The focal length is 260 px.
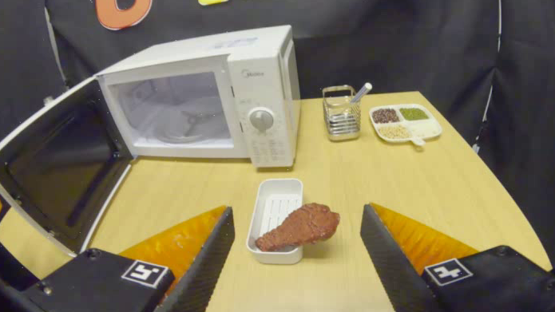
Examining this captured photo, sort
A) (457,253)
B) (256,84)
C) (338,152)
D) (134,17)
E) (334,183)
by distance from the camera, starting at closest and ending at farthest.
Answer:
(457,253) → (256,84) → (334,183) → (338,152) → (134,17)

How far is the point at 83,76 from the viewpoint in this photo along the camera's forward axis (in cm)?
83.4

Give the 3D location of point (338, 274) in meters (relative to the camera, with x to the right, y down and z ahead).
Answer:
(0.075, 0.177, 0.293)

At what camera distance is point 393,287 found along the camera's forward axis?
0.297 feet

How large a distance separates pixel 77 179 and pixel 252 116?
1.185 ft

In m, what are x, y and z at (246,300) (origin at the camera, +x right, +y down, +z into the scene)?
(-0.040, 0.211, 0.274)

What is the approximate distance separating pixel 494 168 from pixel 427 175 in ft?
2.513

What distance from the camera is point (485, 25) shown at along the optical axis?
57.6 centimetres

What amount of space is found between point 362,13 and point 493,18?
550 millimetres

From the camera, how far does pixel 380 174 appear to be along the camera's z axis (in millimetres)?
444

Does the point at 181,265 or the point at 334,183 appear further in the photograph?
the point at 334,183

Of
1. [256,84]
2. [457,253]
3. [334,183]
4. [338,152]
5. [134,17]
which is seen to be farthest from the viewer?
[134,17]

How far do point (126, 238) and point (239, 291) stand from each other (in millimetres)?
226

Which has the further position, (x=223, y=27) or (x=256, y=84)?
(x=223, y=27)

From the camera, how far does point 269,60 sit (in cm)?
34.8

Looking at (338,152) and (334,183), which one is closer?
(334,183)

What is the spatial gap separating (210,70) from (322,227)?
31.7 cm

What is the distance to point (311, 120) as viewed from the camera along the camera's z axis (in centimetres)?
64.2

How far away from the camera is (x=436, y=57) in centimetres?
69.9

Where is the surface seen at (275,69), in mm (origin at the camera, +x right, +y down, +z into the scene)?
(-4, -144, 356)

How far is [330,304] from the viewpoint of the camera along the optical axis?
0.256m

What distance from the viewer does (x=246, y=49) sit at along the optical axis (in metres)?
0.387

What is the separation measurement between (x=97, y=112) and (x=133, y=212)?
24.4 centimetres
